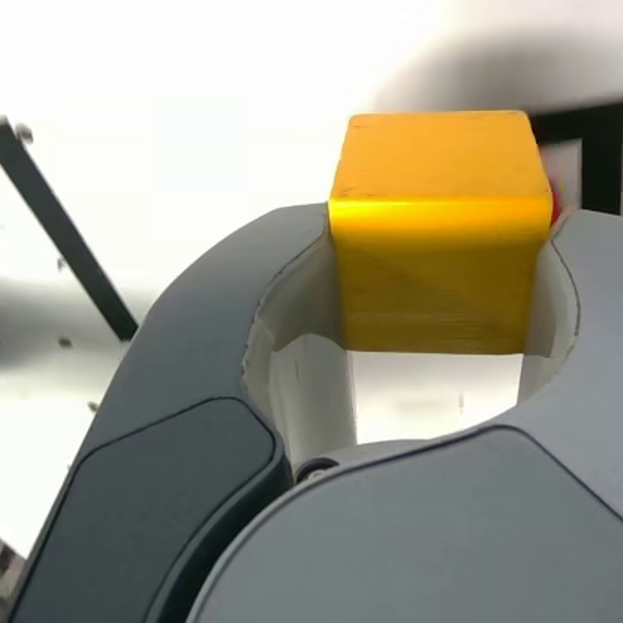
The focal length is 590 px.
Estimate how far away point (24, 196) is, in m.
0.300
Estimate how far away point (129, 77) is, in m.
0.250
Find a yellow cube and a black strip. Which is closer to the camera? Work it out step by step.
Yellow cube: at (435, 226), depth ≈ 10.2 cm
Black strip: at (53, 226), depth ≈ 31.0 cm
Comparison: 10.2 < 31.0
Answer: yellow cube
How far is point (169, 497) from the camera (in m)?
0.065
